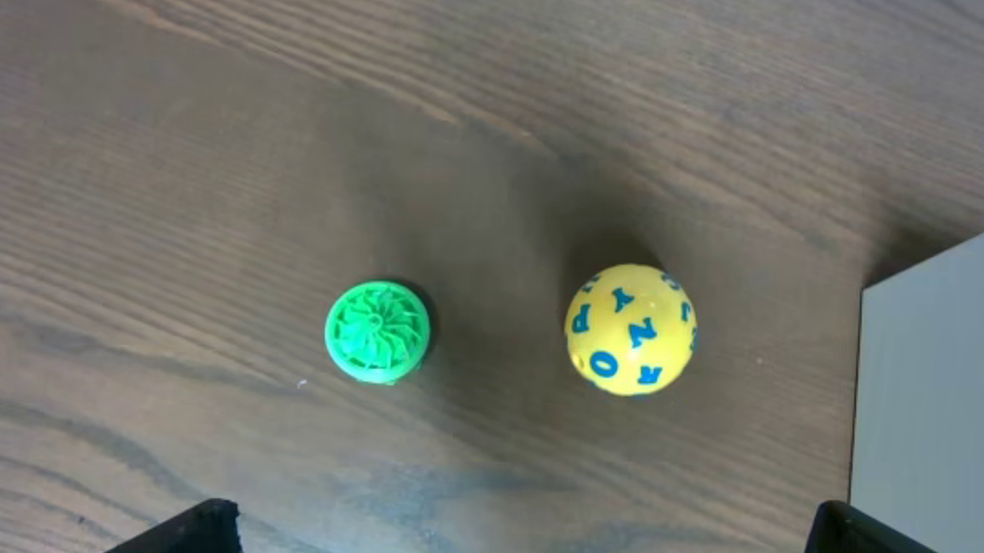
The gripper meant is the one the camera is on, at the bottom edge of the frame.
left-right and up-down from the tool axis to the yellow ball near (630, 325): Right: 0.052 metres / down: 0.047 metres.
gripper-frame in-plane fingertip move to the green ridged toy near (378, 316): Left: 0.068 metres / down: 0.055 metres.
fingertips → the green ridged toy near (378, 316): 0.214 metres.
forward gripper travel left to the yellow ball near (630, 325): 0.171 metres.
